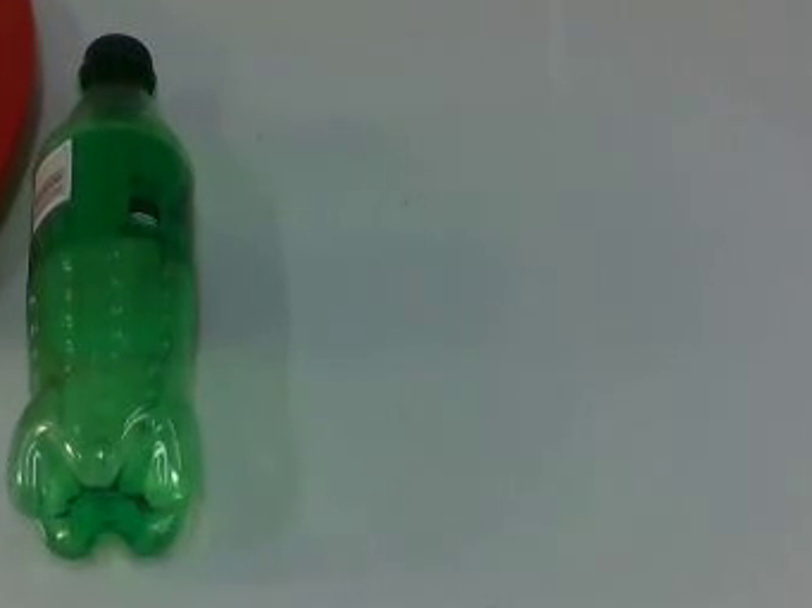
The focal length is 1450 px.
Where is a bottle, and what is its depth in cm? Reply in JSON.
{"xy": [108, 442], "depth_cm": 45.0}
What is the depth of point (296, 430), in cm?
51.4
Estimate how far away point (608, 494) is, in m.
0.491
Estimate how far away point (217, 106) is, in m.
0.633
